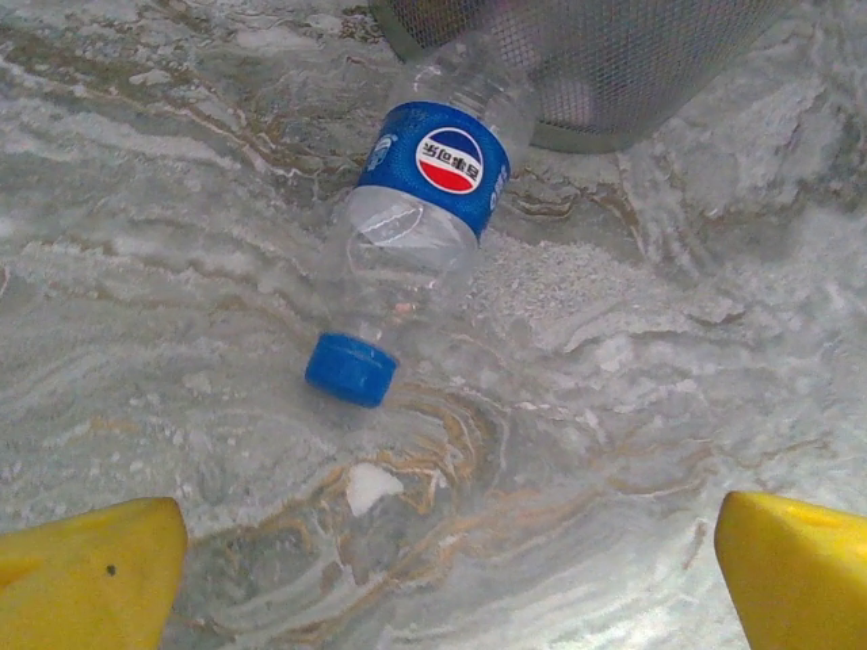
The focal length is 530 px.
Looking at the picture, what's the actual width of the blue cap seen at (x=350, y=369) (cm)?
3.0 cm.
Looking at the picture, what's the actual width of the blue-labelled bottle seen at (x=398, y=253) (cm)?
5.0 cm.
From where this photo was taken, how far away is the blue cap seen at (x=350, y=369) (cm)?
18.4 cm.
What distance is the blue label seen at (x=435, y=155) from the camera at (cm)?
19.5 cm.
